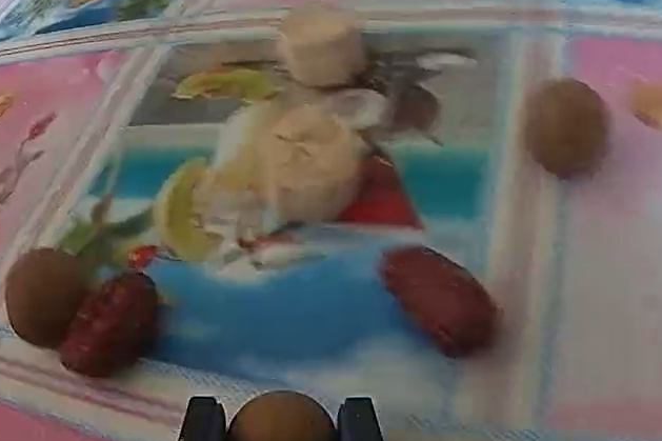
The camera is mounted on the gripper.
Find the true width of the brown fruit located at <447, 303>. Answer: 1.5 cm
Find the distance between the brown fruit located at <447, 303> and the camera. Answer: 12.4 cm
